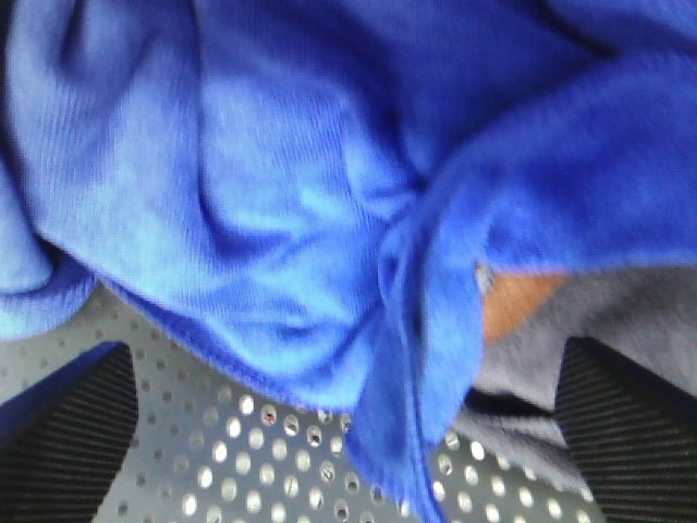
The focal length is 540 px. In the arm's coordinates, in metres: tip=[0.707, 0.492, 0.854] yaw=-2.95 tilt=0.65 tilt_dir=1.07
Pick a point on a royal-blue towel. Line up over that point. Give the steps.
Royal-blue towel: pixel (305, 195)
Where the gripper would land: (411, 255)
Offset right in the image ≈ -0.039 m
Offset up in the image ≈ -0.004 m
Image right, in the arm's axes = (cos(yaw), sin(yaw)) = (cos(-2.95), sin(-2.95)) = (-0.982, -0.190)
Image up, in the arm's axes = (-sin(yaw), cos(yaw)) = (0.190, -0.982)
Move = offset right · image right + offset up · image up = -0.039 · (-0.982, -0.190) + (-0.004) · (0.190, -0.982) = (0.038, 0.011) m
Goal = tip + move = (0.707, 0.492) + (0.038, 0.011) = (0.745, 0.503) m
Distance to move = √(0.038² + 0.011²) = 0.040 m
Lined up before the move (within 0.02 m)? 0.040 ≥ 0.02, so no
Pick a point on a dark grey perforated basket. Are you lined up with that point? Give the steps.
Dark grey perforated basket: pixel (252, 436)
Where the gripper would land: (411, 255)
Offset right in the image ≈ -0.042 m
Offset up in the image ≈ -0.101 m
Image right, in the arm's axes = (cos(yaw), sin(yaw)) = (cos(-2.95), sin(-2.95)) = (-0.982, -0.190)
Image up, in the arm's axes = (-sin(yaw), cos(yaw)) = (0.190, -0.982)
Move = offset right · image right + offset up · image up = -0.042 · (-0.982, -0.190) + (-0.101) · (0.190, -0.982) = (0.022, 0.107) m
Goal = tip + move = (0.707, 0.492) + (0.022, 0.107) = (0.729, 0.599) m
Distance to move = √(0.022² + 0.107²) = 0.109 m
Lined up (within 0.02 m)? 0.109 ≥ 0.02, so no
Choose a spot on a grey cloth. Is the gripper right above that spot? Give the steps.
Grey cloth: pixel (610, 316)
Where the gripper would land: (411, 255)
Offset right in the image ≈ 0.054 m
Offset up in the image ≈ -0.015 m
Image right, in the arm's axes = (cos(yaw), sin(yaw)) = (cos(-2.95), sin(-2.95)) = (-0.982, -0.190)
Image up, in the arm's axes = (-sin(yaw), cos(yaw)) = (0.190, -0.982)
Move = offset right · image right + offset up · image up = 0.054 · (-0.982, -0.190) + (-0.015) · (0.190, -0.982) = (-0.056, 0.004) m
Goal = tip + move = (0.707, 0.492) + (-0.056, 0.004) = (0.651, 0.496) m
Distance to move = √((-0.056)² + 0.004²) = 0.056 m
Lined up (within 0.02 m)? 0.056 ≥ 0.02, so no
